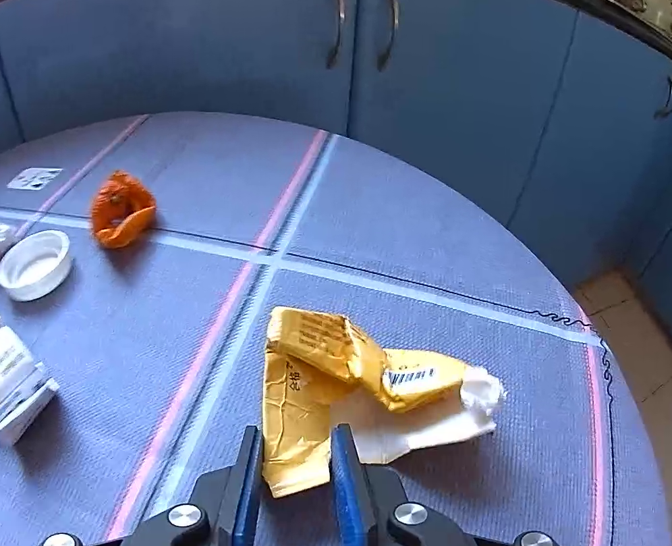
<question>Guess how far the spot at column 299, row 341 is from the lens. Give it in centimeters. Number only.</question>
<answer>12.6</answer>
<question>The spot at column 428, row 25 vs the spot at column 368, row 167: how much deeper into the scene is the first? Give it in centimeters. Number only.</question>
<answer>17.6</answer>
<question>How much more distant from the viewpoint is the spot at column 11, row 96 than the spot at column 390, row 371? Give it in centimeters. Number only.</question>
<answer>16.8</answer>
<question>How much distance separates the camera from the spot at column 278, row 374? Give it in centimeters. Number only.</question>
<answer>12.5</answer>
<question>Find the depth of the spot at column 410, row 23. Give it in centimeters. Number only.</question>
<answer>42.0</answer>
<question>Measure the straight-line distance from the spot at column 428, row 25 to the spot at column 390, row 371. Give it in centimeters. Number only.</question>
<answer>45.9</answer>
